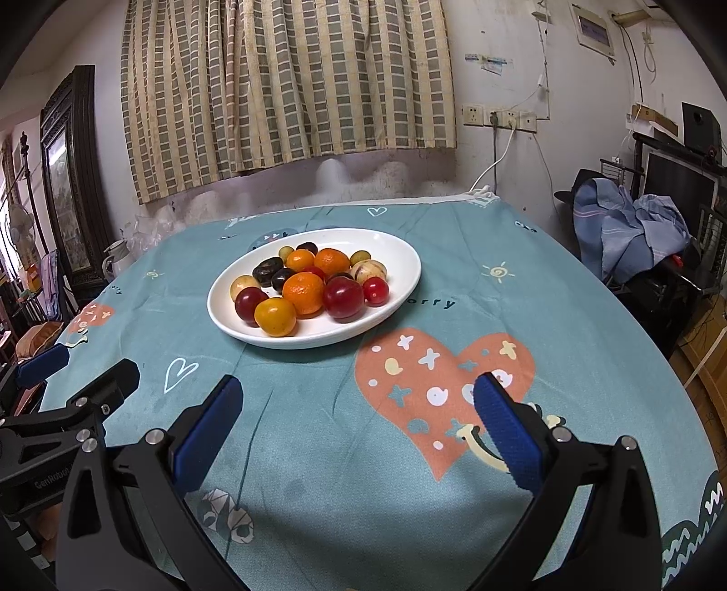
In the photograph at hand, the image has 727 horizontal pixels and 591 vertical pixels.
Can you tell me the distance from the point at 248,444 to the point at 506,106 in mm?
1288

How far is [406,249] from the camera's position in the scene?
0.346 metres

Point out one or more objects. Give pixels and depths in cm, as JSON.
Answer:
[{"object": "yellow-orange fruit", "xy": [276, 317], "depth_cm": 25.0}, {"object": "white oval plate", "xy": [400, 259], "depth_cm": 34.4}]

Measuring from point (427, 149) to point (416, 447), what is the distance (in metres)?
1.073

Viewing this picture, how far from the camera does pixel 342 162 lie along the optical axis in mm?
1014

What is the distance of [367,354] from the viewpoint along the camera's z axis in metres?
0.244

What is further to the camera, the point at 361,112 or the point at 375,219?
the point at 361,112

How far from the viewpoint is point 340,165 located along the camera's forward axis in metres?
1.018

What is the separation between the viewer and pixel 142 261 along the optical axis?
1.727ft

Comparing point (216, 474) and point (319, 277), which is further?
point (319, 277)

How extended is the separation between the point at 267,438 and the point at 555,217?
1376mm

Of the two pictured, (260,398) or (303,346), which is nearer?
(260,398)

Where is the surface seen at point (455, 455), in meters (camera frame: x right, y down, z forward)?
(0.062, 0.103, 0.153)

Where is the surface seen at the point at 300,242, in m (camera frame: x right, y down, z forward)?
(-0.091, -0.083, 0.419)

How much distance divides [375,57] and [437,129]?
1.191 feet

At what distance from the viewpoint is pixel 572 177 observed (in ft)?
3.001

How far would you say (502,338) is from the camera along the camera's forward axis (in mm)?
229

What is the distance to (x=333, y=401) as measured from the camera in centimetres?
20.4
